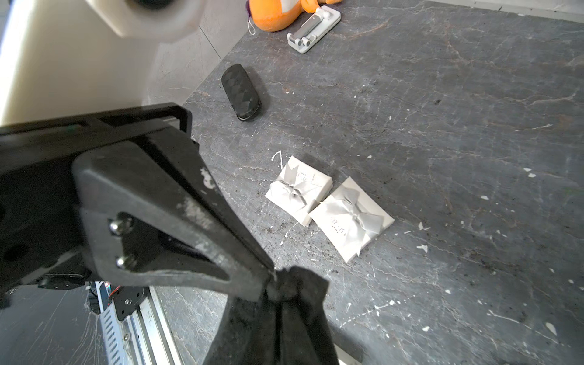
Question: Estimate the position of the white bow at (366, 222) with respect to the gripper's fingertips: three numbers x, y, z in m, camera axes x right, y down, z forward.
Answer: (0.095, -0.007, 0.148)

